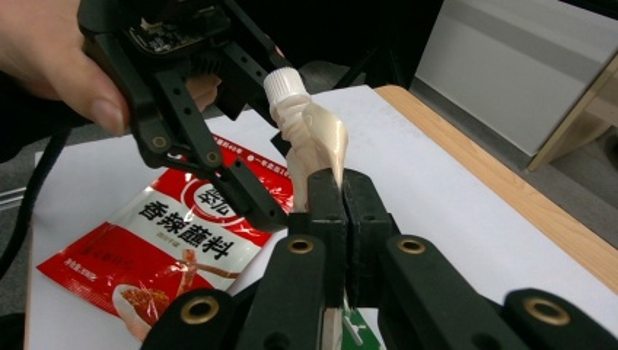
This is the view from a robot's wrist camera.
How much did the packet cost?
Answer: I can't tell the packet's cost from the photo.
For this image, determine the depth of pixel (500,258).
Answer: About 336 mm.
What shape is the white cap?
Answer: The white cap is a short cylinder.
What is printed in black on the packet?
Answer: Large Chinese characters
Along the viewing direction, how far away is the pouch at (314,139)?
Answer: About 122 mm.
